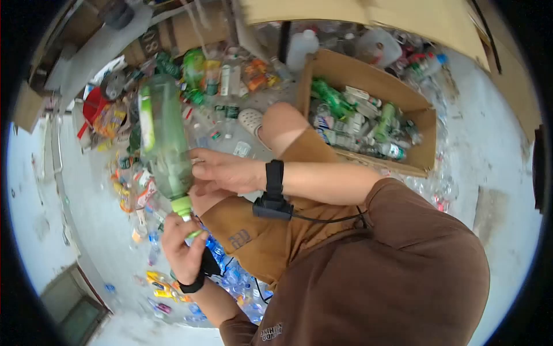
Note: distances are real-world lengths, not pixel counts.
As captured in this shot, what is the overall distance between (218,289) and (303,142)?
37.9 cm

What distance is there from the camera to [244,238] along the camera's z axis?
38.1 cm

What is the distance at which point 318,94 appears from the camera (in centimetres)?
67.3

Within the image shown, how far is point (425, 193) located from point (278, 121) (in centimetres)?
117.8

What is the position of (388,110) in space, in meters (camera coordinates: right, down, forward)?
(0.546, -0.286, 0.712)

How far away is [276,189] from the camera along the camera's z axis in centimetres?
28.8

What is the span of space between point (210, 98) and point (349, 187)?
68.0cm

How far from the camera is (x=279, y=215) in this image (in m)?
0.296

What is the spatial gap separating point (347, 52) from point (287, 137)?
632mm

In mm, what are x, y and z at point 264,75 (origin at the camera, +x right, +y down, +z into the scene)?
(-62, -432, 735)

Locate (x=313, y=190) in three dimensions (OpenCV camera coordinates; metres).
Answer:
(0.060, 0.035, 0.289)

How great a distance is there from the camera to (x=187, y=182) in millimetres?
256

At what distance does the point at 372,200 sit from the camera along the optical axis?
9.85 inches

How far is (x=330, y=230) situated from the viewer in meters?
0.372

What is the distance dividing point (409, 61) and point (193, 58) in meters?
1.218

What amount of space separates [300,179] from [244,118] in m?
0.566

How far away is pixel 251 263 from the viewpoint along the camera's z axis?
14.54 inches

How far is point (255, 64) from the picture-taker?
0.696 metres
